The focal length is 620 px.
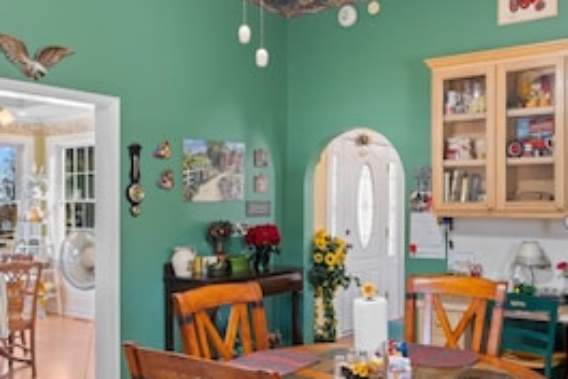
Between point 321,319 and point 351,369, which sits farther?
point 321,319

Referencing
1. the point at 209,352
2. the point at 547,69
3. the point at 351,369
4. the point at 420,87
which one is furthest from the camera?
the point at 420,87

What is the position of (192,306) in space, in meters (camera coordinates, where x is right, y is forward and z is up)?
(-0.37, 2.56, -0.48)

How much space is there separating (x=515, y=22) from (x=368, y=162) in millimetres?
2498

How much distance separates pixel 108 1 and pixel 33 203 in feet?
16.2

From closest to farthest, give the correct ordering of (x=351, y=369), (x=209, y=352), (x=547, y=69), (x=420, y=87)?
1. (x=351, y=369)
2. (x=209, y=352)
3. (x=547, y=69)
4. (x=420, y=87)

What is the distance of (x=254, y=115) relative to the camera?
512cm

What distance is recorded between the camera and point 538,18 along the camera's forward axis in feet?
13.6

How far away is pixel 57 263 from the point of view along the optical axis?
26.6 feet

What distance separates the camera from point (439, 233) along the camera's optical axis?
14.9 feet

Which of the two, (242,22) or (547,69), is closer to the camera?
(547,69)

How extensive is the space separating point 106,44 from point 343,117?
6.47ft

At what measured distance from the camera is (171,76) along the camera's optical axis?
4.44m

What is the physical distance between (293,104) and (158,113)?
4.71 feet

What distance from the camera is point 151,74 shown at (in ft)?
14.1

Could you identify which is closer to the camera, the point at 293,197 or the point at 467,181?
the point at 467,181

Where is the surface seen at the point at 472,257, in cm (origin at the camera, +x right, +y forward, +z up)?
(136, 437, -49)

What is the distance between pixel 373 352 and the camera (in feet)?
6.91

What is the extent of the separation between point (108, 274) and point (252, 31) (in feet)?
7.53

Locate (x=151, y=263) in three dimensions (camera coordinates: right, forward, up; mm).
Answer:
(-886, 4249, -508)

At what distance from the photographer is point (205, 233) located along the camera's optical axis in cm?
466

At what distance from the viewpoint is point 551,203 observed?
3.81 metres

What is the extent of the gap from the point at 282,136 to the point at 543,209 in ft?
7.67
